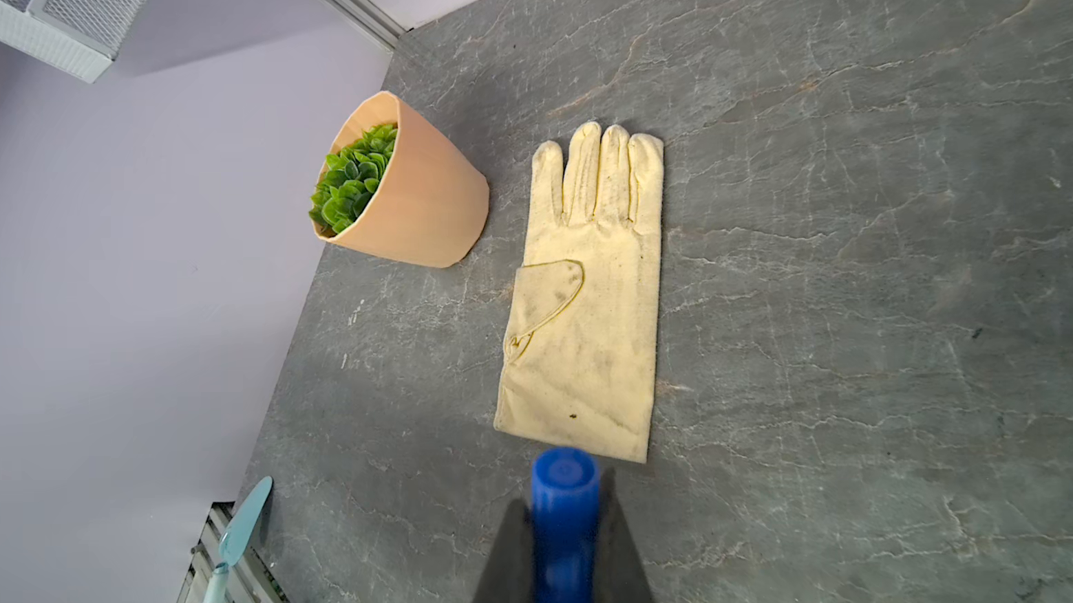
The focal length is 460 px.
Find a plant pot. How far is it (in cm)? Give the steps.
Position in the image: (420, 223)
Edge pixels: (389, 259), (424, 119)
Size in pixels = √((424 − 389)² + (259 − 119)²) = 144 px
Real size ≈ 12.1 cm
Depth = focal length × real size ÷ size in pixels = 460 × 12.1 ÷ 144 = 38.7 cm
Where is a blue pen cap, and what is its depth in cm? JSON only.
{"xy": [567, 475], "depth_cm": 8.1}
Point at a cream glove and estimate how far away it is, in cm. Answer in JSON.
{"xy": [581, 335], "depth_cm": 34.8}
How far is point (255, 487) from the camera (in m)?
0.60
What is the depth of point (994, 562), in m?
0.19
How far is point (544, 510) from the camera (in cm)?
8.0
